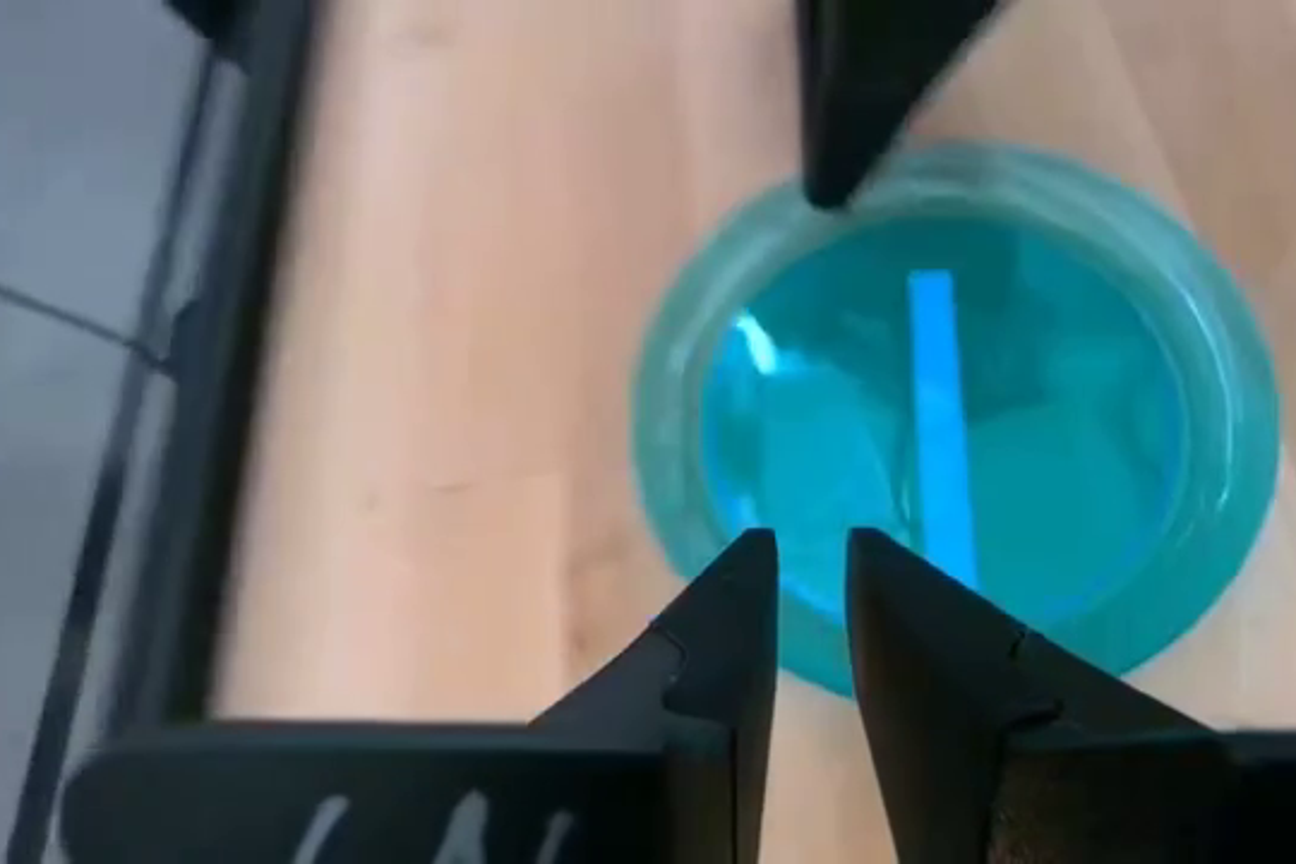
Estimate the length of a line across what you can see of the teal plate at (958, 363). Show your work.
Actual span ≈ 16.5 cm
Edge pixels: (635, 437), (1272, 392)
Span in the image = √((1272 - 635)² + (437 - 392)²) = 639 px
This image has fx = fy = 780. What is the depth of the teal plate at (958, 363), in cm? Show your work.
Distance = focal length × actual span / span in the image = 780 × 16.5 / 639 = 20.1 cm
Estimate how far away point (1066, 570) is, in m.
0.188
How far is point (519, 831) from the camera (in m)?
0.036
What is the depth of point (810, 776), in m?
0.186
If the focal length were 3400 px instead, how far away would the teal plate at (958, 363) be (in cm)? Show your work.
Distance = focal length × actual span / span in the image = 3400 × 16.5 / 639 = 87.8 cm
